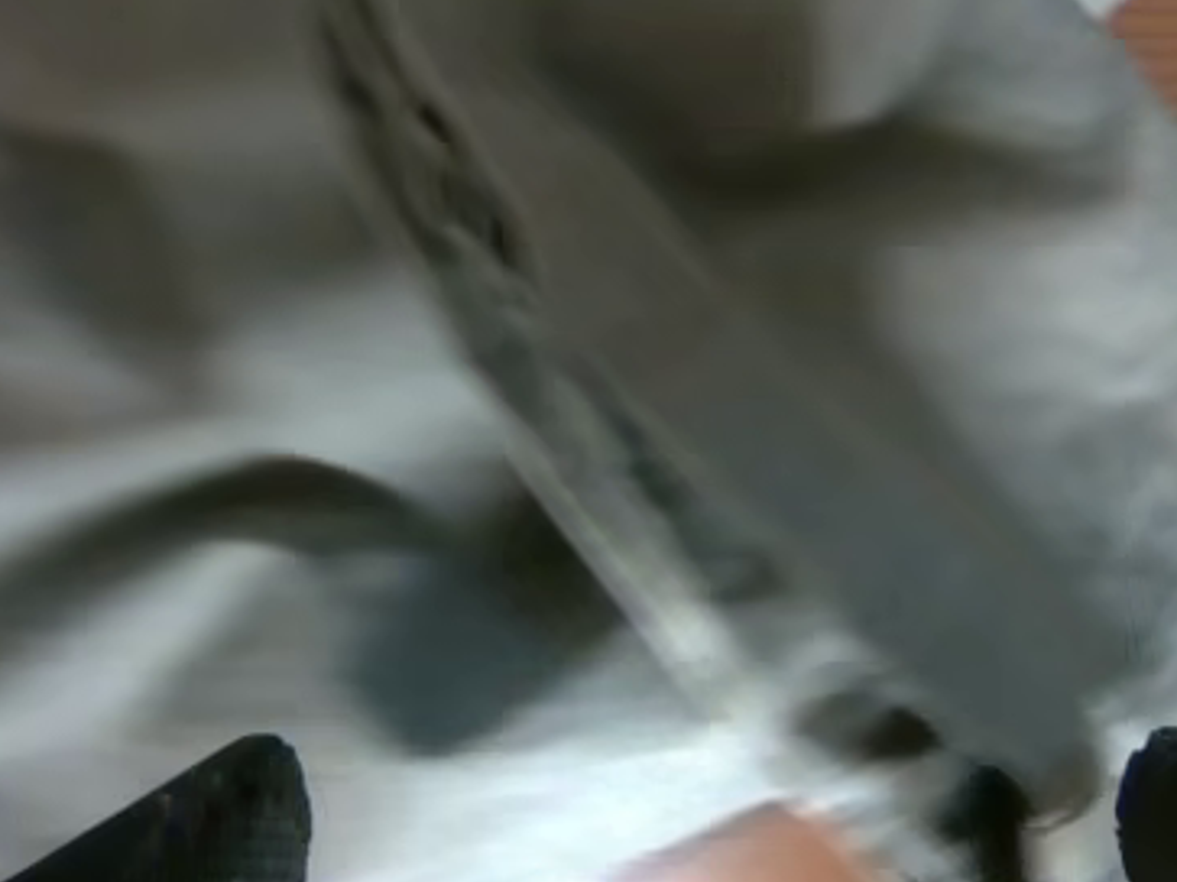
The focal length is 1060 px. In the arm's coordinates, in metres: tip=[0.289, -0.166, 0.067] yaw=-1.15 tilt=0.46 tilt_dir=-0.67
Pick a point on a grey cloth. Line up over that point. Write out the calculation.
Grey cloth: at (309, 189)
Going straight down, the gripper lands at: (510, 518)
Offset right in the image ≈ -0.026 m
Offset up in the image ≈ 0.050 m
Image right, in the arm's axes = (cos(yaw), sin(yaw)) = (cos(-1.15), sin(-1.15)) = (0.408, -0.913)
Image up, in the arm's axes = (-sin(yaw), cos(yaw)) = (0.913, 0.408)
Move = offset right × image right + offset up × image up = -0.026 × (0.408, -0.913) + 0.050 × (0.913, 0.408) = (0.035, 0.044) m
New position = tip + move = (0.289, -0.166) + (0.035, 0.044) = (0.324, -0.122) m
Distance to move = √(0.035² + 0.044²) = 0.056 m
Already lined up (within 0.02 m)? 0.056 ≥ 0.02, so no
